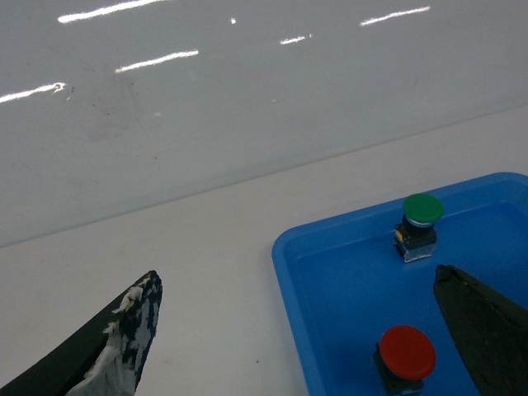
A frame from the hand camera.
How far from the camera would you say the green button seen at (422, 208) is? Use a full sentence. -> The green button seen at (422, 208) appears at a camera distance of 33.2cm.
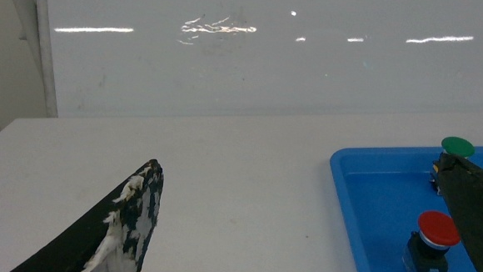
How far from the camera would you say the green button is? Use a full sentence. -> The green button appears at a camera distance of 42.6cm.
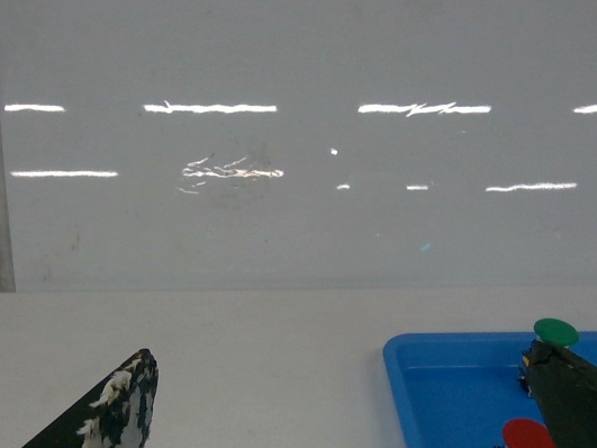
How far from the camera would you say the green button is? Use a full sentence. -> The green button appears at a camera distance of 42.4cm.
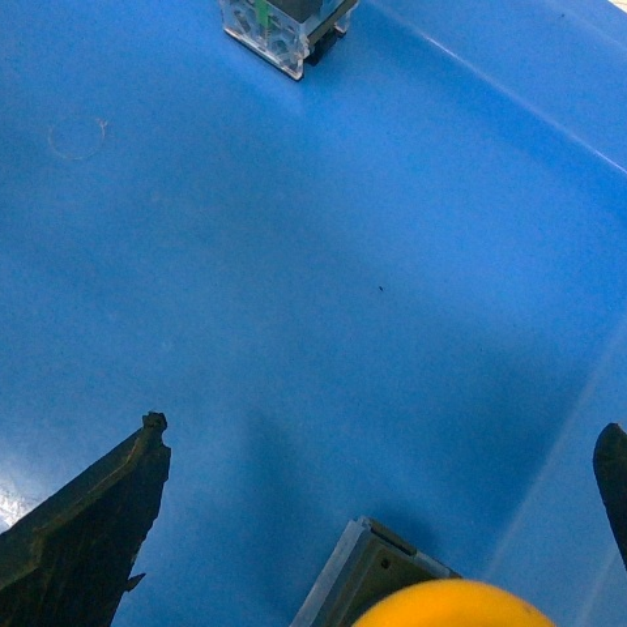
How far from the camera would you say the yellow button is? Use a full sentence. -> The yellow button appears at a camera distance of 7.7cm.
